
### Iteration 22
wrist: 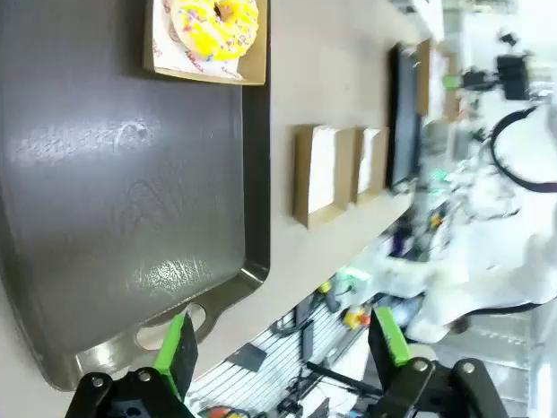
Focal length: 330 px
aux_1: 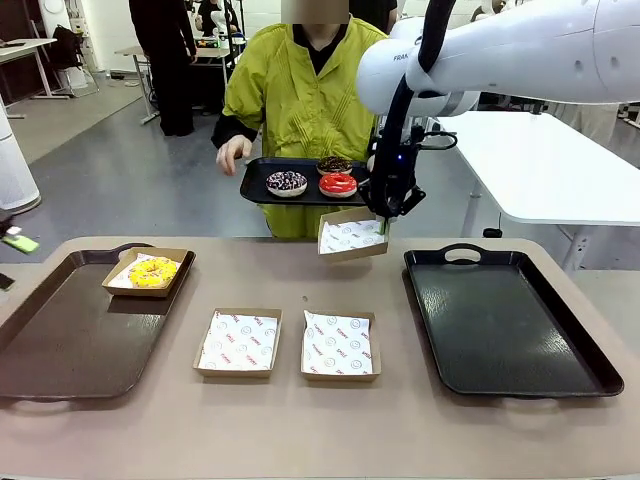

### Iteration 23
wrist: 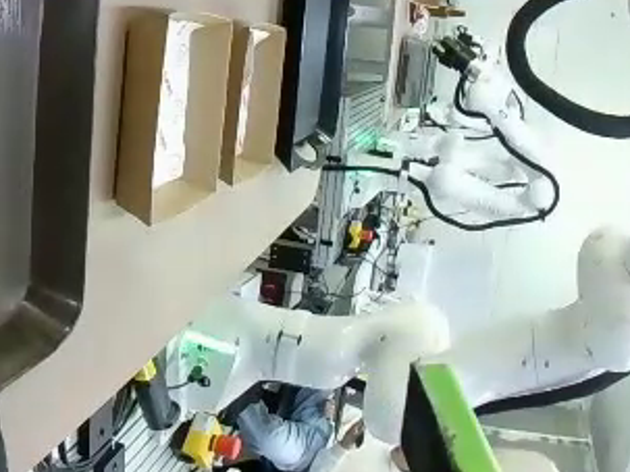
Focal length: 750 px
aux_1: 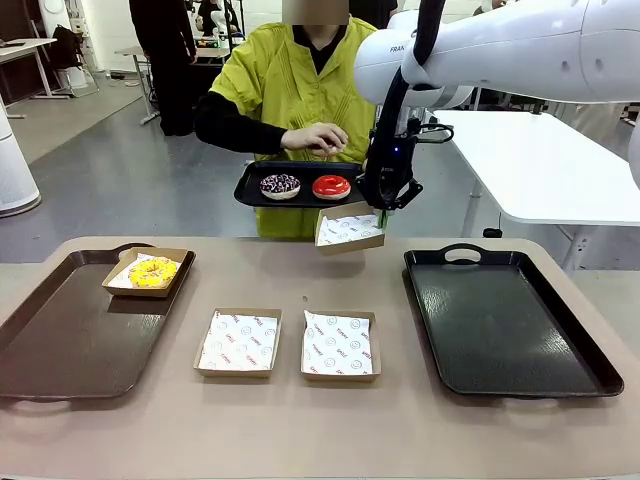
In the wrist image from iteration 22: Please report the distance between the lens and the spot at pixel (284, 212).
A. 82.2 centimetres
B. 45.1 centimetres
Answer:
B
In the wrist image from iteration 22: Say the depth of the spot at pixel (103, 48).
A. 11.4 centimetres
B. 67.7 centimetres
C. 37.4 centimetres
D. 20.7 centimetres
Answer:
D
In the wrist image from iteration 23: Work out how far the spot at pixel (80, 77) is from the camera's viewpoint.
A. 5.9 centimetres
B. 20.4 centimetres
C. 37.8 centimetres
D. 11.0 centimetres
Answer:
C
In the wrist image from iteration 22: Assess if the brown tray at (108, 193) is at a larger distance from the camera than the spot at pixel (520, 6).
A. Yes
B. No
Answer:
B
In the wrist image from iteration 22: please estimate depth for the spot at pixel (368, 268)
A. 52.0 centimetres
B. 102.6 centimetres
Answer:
B
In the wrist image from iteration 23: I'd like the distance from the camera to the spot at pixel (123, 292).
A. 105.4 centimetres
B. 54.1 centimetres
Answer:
B
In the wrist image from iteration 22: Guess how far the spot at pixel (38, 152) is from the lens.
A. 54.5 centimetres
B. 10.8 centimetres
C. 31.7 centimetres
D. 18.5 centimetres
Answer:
D
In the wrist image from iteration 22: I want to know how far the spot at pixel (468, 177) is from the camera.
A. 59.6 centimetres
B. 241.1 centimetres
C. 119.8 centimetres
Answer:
B
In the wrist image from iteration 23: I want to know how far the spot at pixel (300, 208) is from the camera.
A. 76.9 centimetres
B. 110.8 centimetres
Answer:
B
